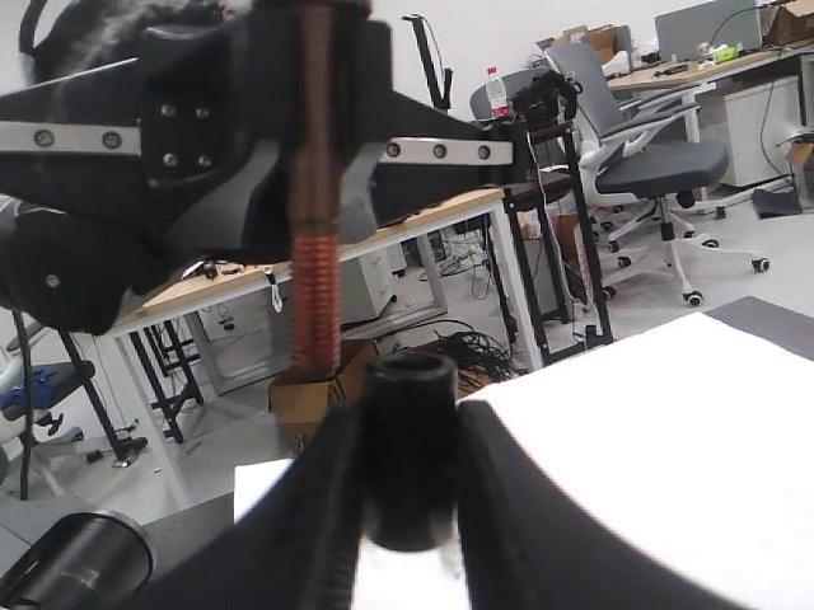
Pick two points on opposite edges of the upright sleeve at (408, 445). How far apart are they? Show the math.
Physical size ≈ 3.5 cm
Edge pixels: (408, 352), (408, 552)
Size in pixels = 552 - 352 = 200 px
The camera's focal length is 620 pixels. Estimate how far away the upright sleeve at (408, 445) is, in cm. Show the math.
Distance = focal length × physical size / size in pixels = 620 × 3.5 / 200 = 10.8 cm
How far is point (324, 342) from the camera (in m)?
0.115
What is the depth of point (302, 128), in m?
0.111
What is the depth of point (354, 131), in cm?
11.1
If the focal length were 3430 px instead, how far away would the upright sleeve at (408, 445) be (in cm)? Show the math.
Distance = focal length × physical size / size in pixels = 3430 × 3.5 / 200 = 60.0 cm
